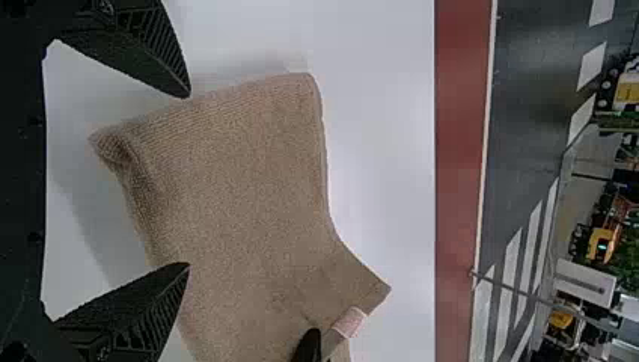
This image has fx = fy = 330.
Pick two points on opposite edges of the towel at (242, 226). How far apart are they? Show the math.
Real size ≈ 16.1 cm
Edges: (149, 260), (326, 197)
Size in the image = sqrt((326 - 149)^2 + (260 - 197)^2) = 188 px
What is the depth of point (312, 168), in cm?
29.9
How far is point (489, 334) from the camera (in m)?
4.042
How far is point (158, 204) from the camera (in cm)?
20.7
